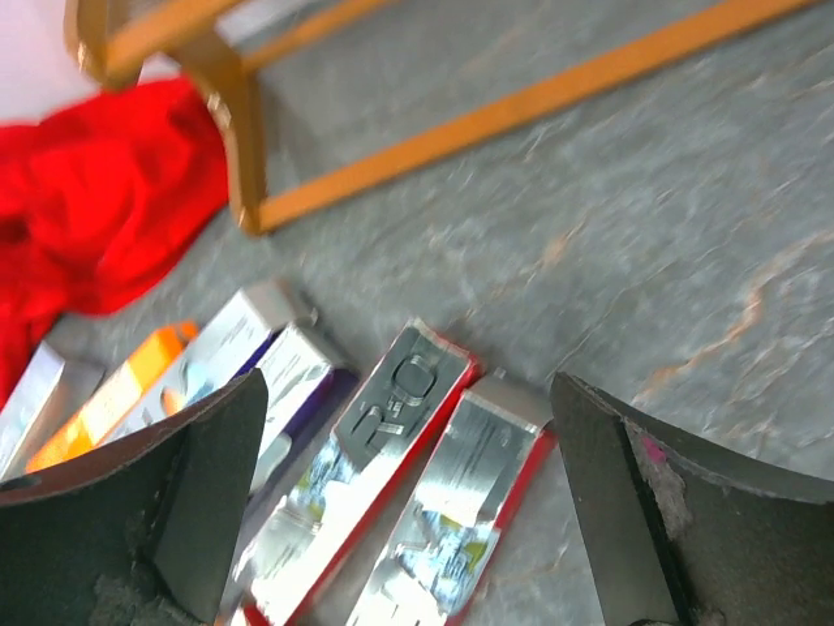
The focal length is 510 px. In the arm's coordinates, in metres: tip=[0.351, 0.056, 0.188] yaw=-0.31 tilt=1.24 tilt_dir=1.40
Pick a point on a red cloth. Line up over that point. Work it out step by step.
Red cloth: pixel (111, 185)
Spot straight below the gripper: (508, 433)
Offset right in the picture: about -0.333 m
Offset up in the picture: about 0.228 m
Picture right, in the arm's axes = (cos(yaw), sin(yaw)) = (cos(-0.31), sin(-0.31)) = (0.952, -0.305)
Picture up, in the arm's axes = (-sin(yaw), cos(yaw)) = (0.305, 0.952)
Move = offset right * picture right + offset up * picture up = -0.333 * (0.952, -0.305) + 0.228 * (0.305, 0.952) = (-0.247, 0.319) m
New position = tip + move = (0.351, 0.056) + (-0.247, 0.319) = (0.104, 0.375) m
Distance to move = sqrt((-0.247)^2 + 0.319^2) = 0.403 m
Lined up to begin with (within 0.02 m)? 0.403 >= 0.02, so no
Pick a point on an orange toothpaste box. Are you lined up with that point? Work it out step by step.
Orange toothpaste box: pixel (123, 390)
Spot straight below the gripper: (508, 433)
Offset right in the picture: about -0.296 m
Offset up in the picture: about 0.047 m
Picture right, in the arm's axes = (cos(yaw), sin(yaw)) = (cos(-0.31), sin(-0.31)) = (0.952, -0.305)
Picture up, in the arm's axes = (-sin(yaw), cos(yaw)) = (0.305, 0.952)
Move = offset right * picture right + offset up * picture up = -0.296 * (0.952, -0.305) + 0.047 * (0.305, 0.952) = (-0.267, 0.135) m
New position = tip + move = (0.351, 0.056) + (-0.267, 0.135) = (0.084, 0.191) m
Distance to move = sqrt((-0.267)^2 + 0.135^2) = 0.299 m
Lined up (within 0.02 m)? 0.299 >= 0.02, so no
